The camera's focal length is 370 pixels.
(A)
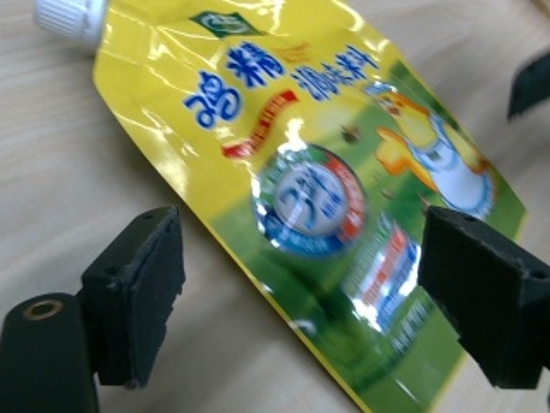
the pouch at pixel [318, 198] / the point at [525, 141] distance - 17.6 cm
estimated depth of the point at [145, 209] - 13.4 cm
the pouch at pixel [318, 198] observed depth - 13.3 cm
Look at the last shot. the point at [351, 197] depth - 13.7 cm
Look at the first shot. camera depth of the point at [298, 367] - 12.8 cm
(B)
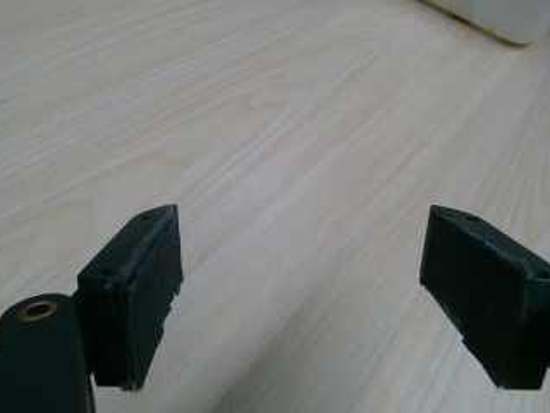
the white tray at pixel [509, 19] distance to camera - 34.2 cm
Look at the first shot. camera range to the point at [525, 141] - 23.2 cm
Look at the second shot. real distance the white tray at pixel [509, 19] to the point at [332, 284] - 32.7 cm
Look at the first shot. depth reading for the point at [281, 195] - 13.1 cm
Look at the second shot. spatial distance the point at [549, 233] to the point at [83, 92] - 28.7 cm
